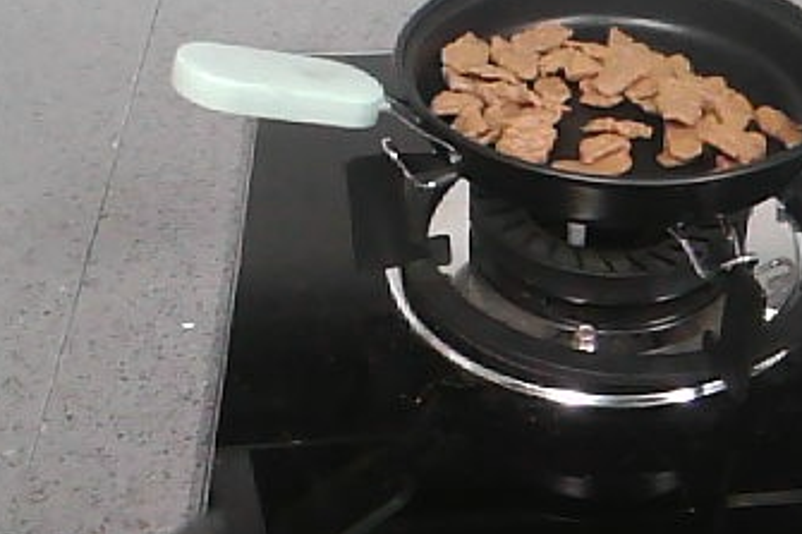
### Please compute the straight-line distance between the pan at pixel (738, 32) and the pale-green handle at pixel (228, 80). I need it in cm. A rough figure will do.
21 cm

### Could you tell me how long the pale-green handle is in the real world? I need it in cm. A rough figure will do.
6 cm

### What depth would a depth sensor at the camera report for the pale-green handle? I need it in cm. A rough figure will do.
34 cm

